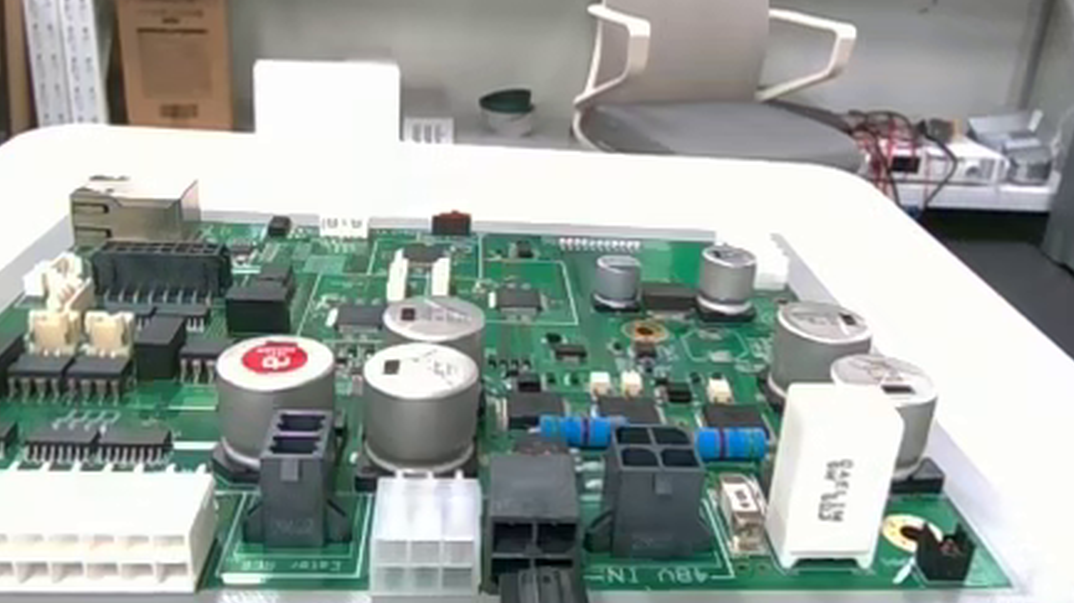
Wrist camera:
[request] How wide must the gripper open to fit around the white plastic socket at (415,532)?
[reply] About 1.4 cm.
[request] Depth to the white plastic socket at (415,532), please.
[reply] About 12.7 cm.
